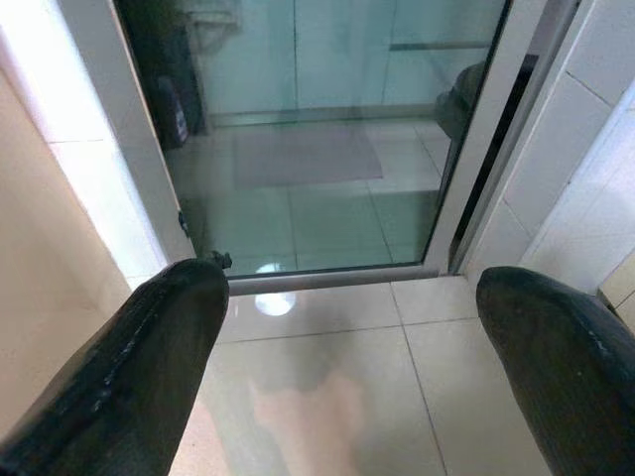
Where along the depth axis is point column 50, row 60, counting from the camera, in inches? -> about 17.6 inches
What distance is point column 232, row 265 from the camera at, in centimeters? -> about 103.2 centimeters
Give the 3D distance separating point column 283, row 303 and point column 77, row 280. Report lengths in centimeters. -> about 51.7 centimeters
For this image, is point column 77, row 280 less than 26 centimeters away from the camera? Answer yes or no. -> no
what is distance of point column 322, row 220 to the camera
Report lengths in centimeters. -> about 95.8 centimeters
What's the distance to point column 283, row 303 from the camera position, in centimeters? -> about 99.3 centimeters
